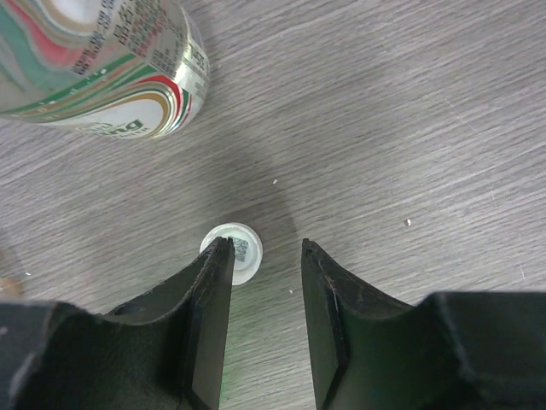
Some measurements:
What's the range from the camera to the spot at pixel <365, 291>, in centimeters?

Approx. 8.9 centimeters.

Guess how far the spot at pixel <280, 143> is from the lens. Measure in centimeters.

Approx. 16.8 centimeters.

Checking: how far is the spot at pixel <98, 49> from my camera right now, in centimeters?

Approx. 8.4 centimeters.

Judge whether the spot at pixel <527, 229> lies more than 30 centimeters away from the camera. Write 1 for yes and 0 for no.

0

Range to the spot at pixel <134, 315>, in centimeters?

Approx. 6.8 centimeters.

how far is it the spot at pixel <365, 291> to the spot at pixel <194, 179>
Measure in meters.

Approx. 0.115 meters.

